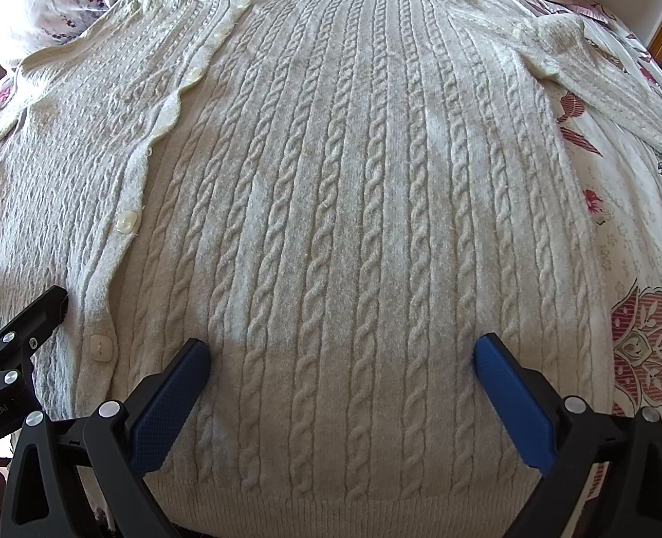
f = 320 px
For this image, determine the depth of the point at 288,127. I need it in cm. 11.2 centimetres
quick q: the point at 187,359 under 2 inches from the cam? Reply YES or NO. NO
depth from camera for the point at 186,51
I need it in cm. 15.0 centimetres
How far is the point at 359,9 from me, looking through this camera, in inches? 6.3 inches
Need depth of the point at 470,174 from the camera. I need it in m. 0.101 metres
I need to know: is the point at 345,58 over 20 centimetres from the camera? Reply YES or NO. NO
